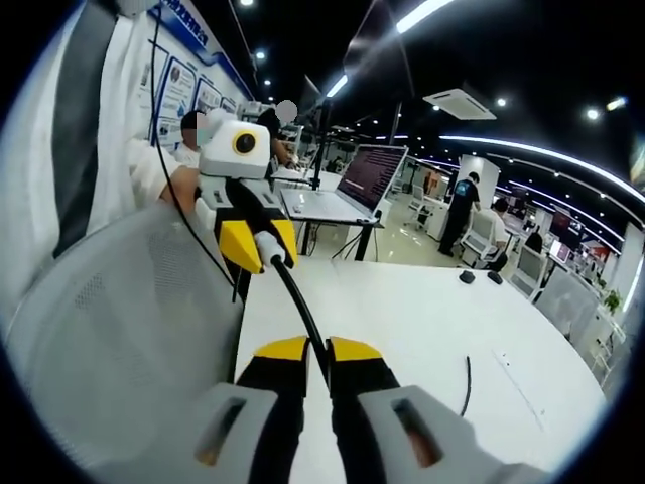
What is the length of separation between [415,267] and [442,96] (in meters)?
3.09

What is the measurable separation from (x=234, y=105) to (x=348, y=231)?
128.86 inches

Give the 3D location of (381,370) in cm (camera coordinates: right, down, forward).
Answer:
(2.4, 5.2, 7.3)

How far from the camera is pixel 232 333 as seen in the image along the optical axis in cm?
33.3

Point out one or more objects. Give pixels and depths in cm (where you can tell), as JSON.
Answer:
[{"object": "gland", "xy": [270, 249], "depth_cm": 15.6}, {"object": "cable", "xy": [302, 312]}]

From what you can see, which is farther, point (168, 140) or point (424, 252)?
point (424, 252)

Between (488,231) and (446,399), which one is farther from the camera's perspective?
(488,231)

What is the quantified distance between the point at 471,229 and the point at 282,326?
300.6cm

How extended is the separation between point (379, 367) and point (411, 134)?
6.20 metres

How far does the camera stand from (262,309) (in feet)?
1.34

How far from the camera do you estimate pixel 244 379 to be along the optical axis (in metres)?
0.06

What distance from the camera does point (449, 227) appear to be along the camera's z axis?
314.6cm

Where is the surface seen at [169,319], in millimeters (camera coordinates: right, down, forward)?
(-194, 97, 207)

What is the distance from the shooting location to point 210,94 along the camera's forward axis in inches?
83.60

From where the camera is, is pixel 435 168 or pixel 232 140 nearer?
pixel 232 140

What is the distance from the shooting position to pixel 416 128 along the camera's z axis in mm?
4725

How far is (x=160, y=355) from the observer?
170 millimetres

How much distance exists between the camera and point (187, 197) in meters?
0.24
